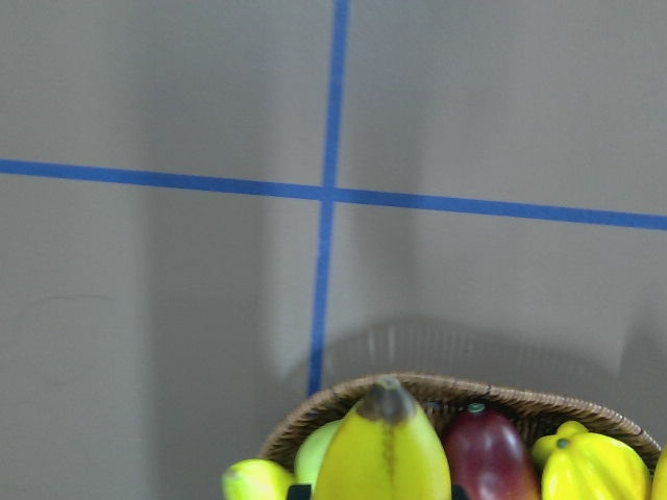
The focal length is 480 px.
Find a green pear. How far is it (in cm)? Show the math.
Location: (253, 478)
Endpoints: (221, 479), (293, 479)
Size in pixels = 293 − 221 = 72 px
Real size ≈ 4.7 cm
Depth = focal length × real size / size in pixels = 480 × 4.7 / 72 = 31.3 cm
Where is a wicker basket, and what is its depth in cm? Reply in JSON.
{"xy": [538, 411], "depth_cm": 33.6}
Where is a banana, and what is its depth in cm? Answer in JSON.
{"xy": [386, 453], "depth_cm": 11.8}
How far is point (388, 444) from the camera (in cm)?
11.8
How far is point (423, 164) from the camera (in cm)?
34.2
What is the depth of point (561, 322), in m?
0.35
